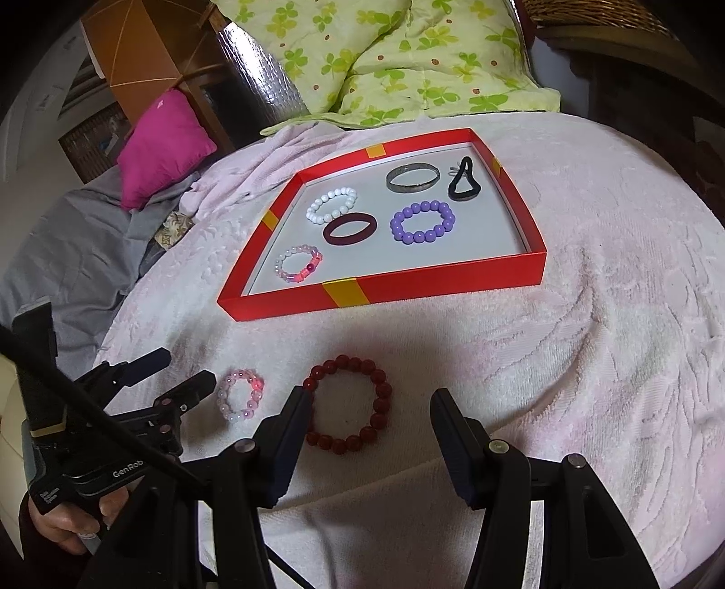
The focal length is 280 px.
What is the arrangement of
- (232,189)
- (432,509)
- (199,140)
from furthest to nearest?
(199,140) → (232,189) → (432,509)

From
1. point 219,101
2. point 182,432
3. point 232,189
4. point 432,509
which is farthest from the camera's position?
point 219,101

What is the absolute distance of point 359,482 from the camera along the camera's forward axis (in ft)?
0.439

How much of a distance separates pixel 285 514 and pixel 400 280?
6.36 inches

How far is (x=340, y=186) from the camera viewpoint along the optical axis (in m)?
0.336

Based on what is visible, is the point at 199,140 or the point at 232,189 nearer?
the point at 232,189

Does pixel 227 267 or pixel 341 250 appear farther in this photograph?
pixel 227 267

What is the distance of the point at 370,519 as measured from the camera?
4.58 inches

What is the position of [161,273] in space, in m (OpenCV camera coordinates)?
(-0.430, -0.096, 0.458)

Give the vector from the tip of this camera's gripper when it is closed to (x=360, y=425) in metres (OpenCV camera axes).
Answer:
(-0.005, 0.025, 0.024)

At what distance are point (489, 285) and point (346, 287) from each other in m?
0.097

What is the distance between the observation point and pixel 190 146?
584 mm

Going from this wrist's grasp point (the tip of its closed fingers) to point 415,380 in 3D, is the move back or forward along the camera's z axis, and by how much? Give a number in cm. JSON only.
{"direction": "forward", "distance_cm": 2.9}

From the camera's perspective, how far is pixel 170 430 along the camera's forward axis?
117 millimetres

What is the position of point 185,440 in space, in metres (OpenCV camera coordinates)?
(-0.159, 0.106, 0.188)

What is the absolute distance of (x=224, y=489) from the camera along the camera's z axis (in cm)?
5.7

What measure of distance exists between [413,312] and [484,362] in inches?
2.34

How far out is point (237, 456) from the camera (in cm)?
7.0

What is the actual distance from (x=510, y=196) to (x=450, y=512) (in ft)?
0.779

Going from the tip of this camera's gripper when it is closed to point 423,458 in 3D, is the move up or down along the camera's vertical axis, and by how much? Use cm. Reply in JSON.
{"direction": "down", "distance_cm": 3.6}

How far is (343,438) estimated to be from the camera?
152mm

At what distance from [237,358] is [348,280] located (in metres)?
0.124

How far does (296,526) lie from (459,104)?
0.747m

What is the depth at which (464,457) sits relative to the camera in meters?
0.070

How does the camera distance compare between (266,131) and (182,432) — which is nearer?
(182,432)

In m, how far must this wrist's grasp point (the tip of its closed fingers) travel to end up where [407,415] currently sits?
0.033

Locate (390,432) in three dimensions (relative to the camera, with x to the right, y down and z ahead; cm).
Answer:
(1.3, 6.3, 14.5)
